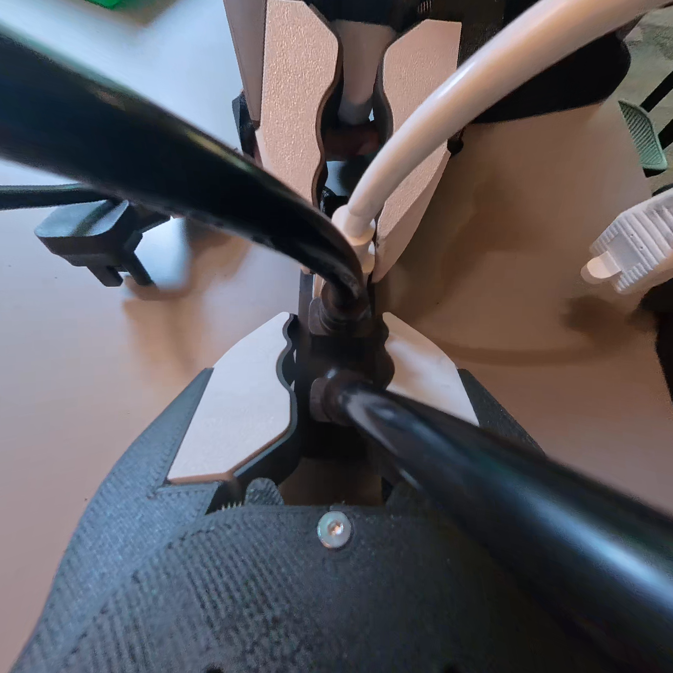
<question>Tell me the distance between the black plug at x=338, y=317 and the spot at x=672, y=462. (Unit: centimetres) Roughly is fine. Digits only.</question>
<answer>20</answer>
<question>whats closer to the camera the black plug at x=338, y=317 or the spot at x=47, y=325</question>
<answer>black plug at x=338, y=317</answer>
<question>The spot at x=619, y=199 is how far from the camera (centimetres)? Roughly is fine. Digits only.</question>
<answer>20</answer>
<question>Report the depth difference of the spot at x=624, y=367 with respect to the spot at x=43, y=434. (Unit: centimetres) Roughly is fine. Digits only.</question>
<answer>2</answer>
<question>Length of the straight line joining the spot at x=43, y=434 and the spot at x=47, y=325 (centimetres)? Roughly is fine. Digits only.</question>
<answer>6</answer>
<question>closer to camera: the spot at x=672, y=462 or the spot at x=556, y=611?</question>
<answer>spot at x=556, y=611</answer>
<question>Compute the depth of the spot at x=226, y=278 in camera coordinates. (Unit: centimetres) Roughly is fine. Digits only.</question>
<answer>17</answer>
